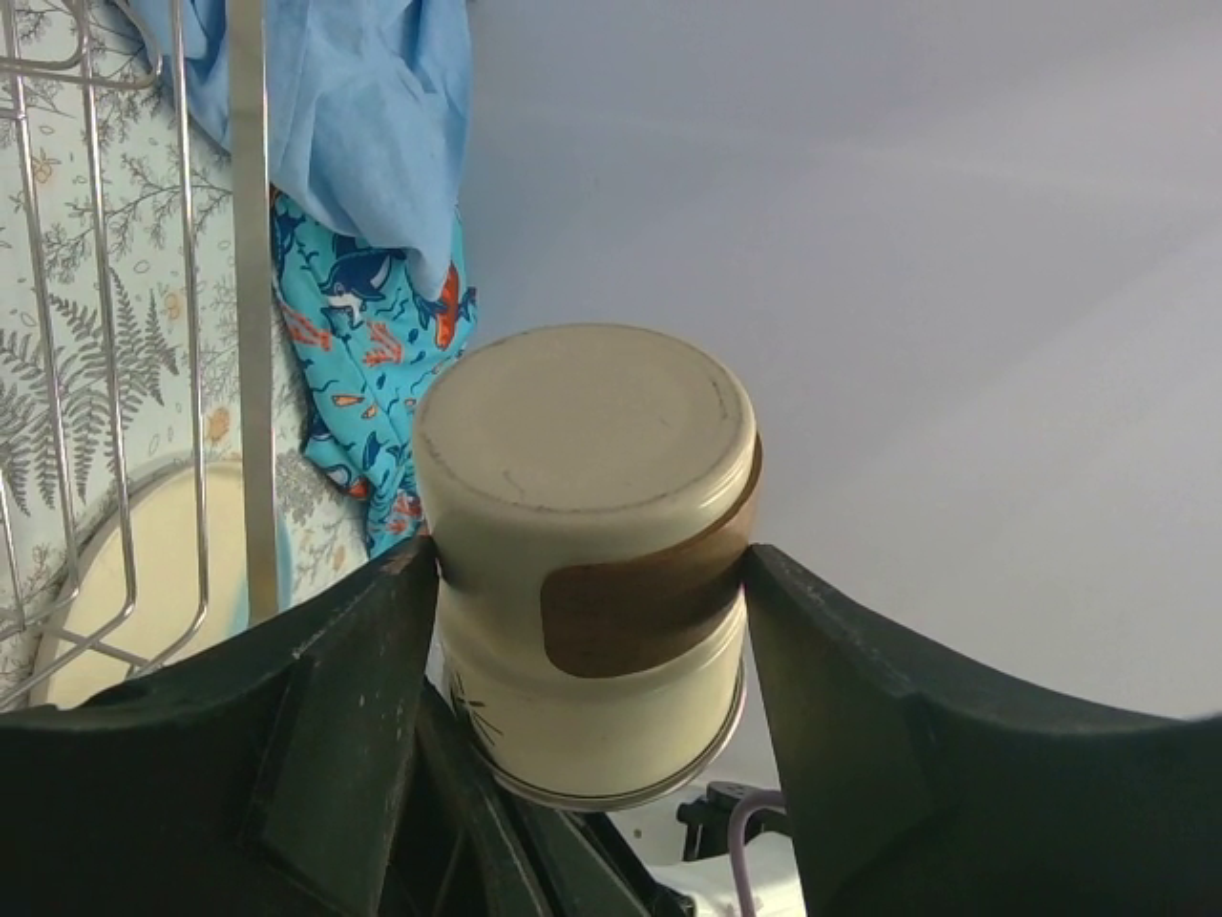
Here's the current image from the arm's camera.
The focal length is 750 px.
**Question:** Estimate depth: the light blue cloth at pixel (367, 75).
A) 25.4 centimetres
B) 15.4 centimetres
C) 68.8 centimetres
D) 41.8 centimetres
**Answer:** D

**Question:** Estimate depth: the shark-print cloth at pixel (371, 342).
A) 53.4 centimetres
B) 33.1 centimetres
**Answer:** A

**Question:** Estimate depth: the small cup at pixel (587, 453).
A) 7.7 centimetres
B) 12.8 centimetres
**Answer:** B

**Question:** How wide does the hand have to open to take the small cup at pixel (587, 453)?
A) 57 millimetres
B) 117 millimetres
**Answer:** A

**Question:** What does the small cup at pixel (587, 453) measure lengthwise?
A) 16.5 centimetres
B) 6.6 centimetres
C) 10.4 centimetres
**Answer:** C

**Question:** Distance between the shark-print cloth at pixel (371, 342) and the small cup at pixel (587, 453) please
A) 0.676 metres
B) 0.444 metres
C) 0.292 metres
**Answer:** B

